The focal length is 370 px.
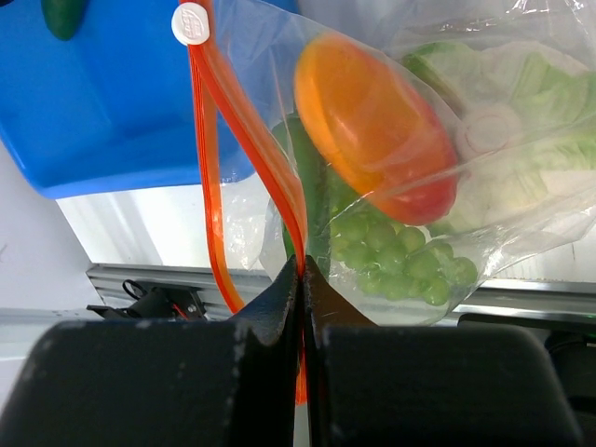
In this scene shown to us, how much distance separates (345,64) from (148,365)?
0.182 m

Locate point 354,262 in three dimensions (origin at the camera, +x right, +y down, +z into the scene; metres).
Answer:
(0.033, 0.026, 0.225)

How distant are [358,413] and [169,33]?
0.440 m

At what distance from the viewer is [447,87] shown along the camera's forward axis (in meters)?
0.202

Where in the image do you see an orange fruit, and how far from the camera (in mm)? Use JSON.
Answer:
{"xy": [372, 122], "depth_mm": 190}

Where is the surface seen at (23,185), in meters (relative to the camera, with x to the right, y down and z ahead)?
(-0.569, -0.070, 0.750)

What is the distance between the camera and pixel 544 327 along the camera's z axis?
0.299 m

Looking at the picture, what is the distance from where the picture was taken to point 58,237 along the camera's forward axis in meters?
0.798

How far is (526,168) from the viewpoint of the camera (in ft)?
0.628

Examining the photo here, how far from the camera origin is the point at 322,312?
92mm

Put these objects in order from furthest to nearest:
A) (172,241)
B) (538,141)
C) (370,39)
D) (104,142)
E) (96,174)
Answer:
(172,241)
(104,142)
(96,174)
(370,39)
(538,141)

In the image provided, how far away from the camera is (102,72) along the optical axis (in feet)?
1.504

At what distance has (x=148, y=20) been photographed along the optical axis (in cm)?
39.3

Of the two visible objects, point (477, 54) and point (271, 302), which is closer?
point (271, 302)

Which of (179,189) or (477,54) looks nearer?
(477,54)

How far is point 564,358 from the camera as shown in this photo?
10.88 inches

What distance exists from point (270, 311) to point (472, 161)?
0.153 metres

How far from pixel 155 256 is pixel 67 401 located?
2.117 feet
